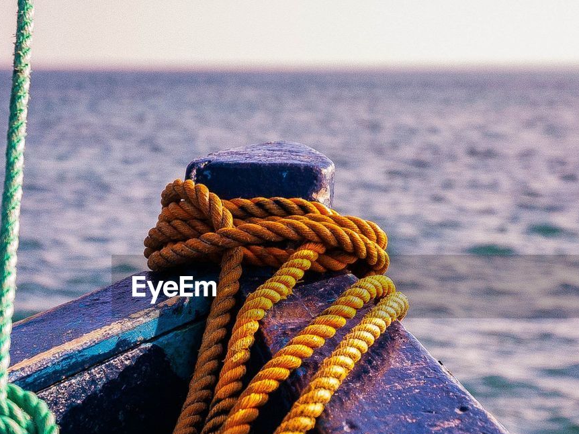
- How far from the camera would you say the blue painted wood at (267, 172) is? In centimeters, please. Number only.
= 98.0
